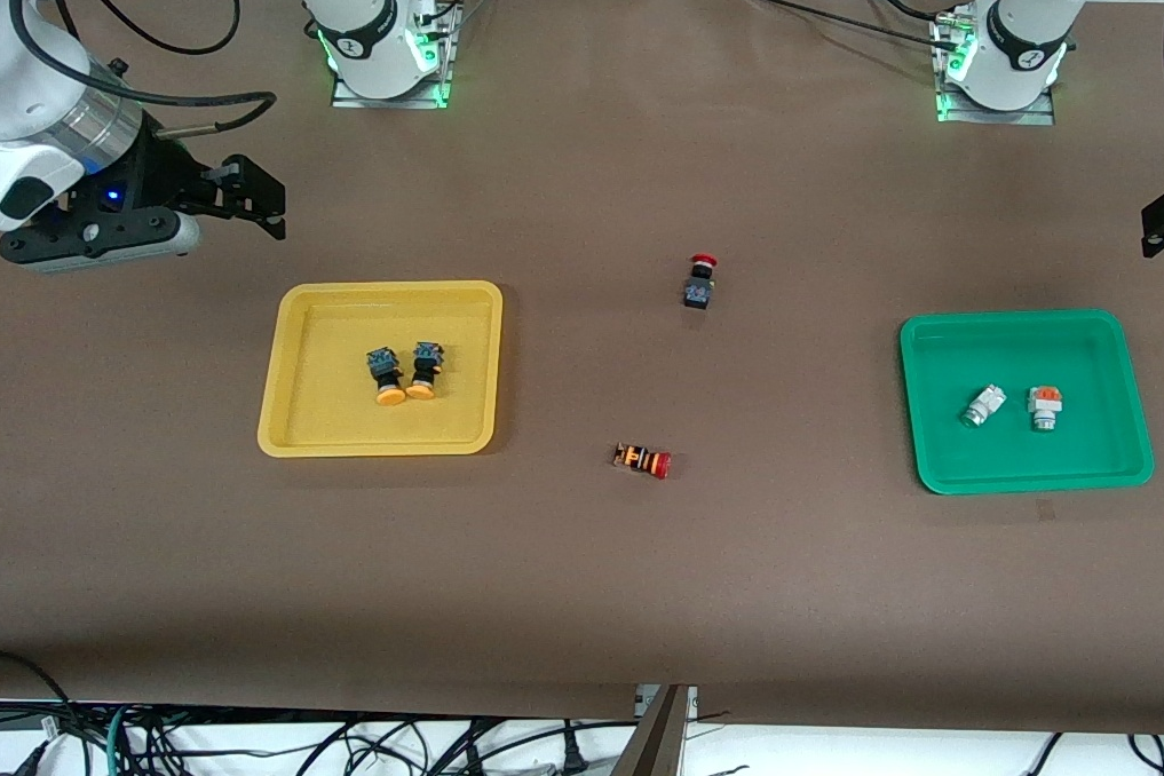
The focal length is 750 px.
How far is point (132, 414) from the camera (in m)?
1.084
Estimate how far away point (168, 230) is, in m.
0.679
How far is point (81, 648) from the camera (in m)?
0.982
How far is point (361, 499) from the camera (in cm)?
104.5
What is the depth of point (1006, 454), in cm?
106.1
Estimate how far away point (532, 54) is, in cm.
128.6
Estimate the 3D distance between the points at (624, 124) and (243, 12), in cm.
71.8
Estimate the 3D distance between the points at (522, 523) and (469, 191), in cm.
53.9
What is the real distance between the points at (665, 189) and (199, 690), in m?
0.953
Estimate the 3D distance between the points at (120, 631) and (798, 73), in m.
1.289
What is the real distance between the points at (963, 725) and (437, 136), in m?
1.167
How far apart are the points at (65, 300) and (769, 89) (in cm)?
115.3
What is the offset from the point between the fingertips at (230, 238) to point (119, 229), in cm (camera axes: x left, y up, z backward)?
5.8, -0.2, 6.0
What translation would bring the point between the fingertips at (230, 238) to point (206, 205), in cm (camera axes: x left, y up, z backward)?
-2.8, 1.4, 7.9
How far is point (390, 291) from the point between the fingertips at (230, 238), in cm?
42.9
